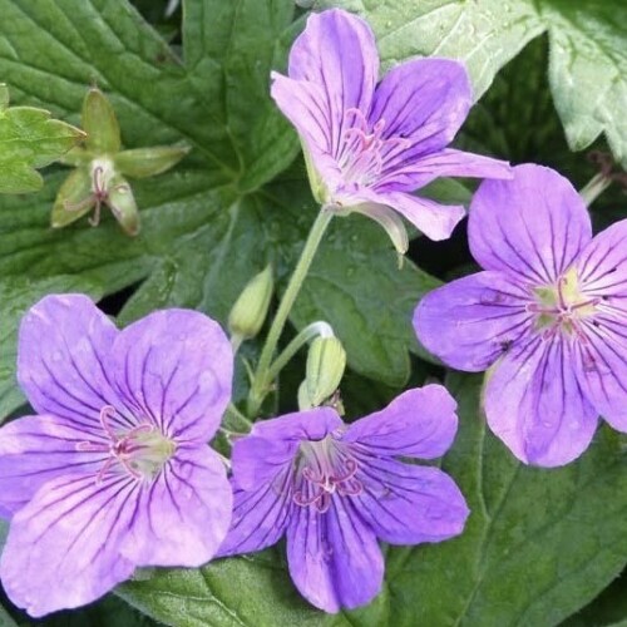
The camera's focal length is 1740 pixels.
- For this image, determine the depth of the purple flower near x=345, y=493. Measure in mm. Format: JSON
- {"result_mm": 249}
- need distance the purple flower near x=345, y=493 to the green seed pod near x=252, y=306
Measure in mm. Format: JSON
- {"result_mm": 31}
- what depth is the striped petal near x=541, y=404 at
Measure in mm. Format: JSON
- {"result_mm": 248}
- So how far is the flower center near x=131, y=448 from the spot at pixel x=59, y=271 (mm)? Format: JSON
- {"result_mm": 42}
